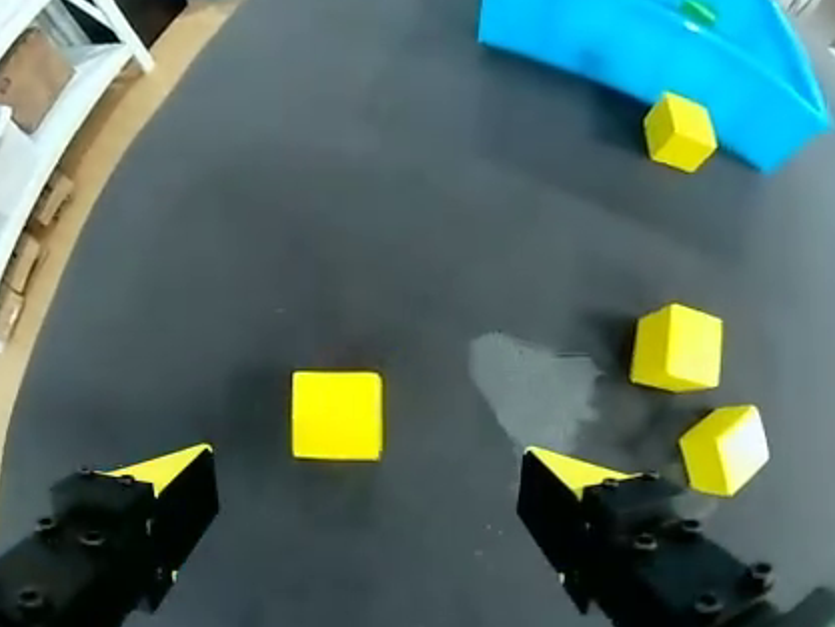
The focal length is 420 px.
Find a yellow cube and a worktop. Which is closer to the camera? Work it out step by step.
Yellow cube: pixel (335, 417), depth: about 14.2 cm
Worktop: pixel (305, 173), depth: about 20.3 cm
Comparison: 14.2 < 20.3
Closer to the camera: yellow cube
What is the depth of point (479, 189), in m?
0.193
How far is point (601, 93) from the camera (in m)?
0.204
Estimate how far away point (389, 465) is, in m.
0.165
